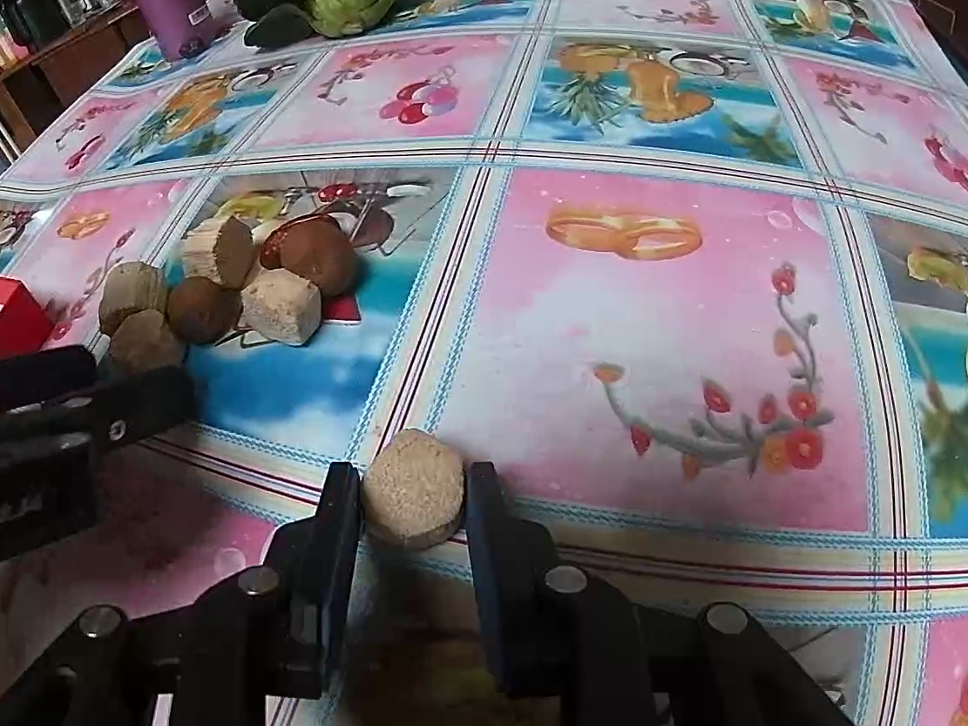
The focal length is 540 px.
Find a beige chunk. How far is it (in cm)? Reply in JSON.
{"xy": [416, 500], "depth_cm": 11.5}
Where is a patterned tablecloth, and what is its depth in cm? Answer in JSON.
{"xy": [680, 317], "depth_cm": 14.6}
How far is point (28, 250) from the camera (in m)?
0.283
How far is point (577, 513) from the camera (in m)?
0.120
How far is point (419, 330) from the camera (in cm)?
16.5
